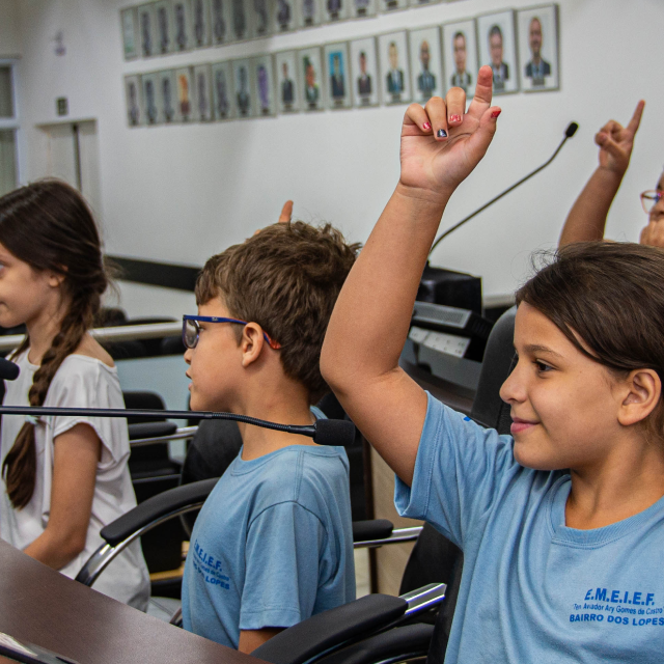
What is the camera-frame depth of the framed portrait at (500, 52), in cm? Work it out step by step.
Edge pixels: (495, 12), (499, 94)
True size parallel to the image plane ~ 38.2 cm
Apparent size = sqrt((499 - 495)**2 + (94 - 12)**2) = 82 px
Focal length ~ 1070 px
Distance from the camera = focal length * true size / apparent size = 1070 * 38.2 / 82 = 498.5 cm
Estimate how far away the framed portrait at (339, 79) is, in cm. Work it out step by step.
Edge pixels: (335, 43), (339, 108)
True size parallel to the image plane ~ 37.9 cm
Apparent size = sqrt((339 - 335)**2 + (108 - 43)**2) = 65 px
Distance from the camera = focal length * true size / apparent size = 1070 * 37.9 / 65 = 623.9 cm
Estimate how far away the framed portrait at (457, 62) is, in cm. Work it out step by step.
Edge pixels: (464, 21), (468, 96)
True size parallel to the image plane ~ 36.6 cm
Apparent size = sqrt((468 - 464)**2 + (96 - 21)**2) = 75 px
Distance from the camera = focal length * true size / apparent size = 1070 * 36.6 / 75 = 522.2 cm
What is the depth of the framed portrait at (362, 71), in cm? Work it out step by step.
Edge pixels: (361, 38), (367, 106)
True size parallel to the image plane ~ 38.1 cm
Apparent size = sqrt((367 - 361)**2 + (106 - 38)**2) = 68 px
Distance from the camera = focal length * true size / apparent size = 1070 * 38.1 / 68 = 599.5 cm
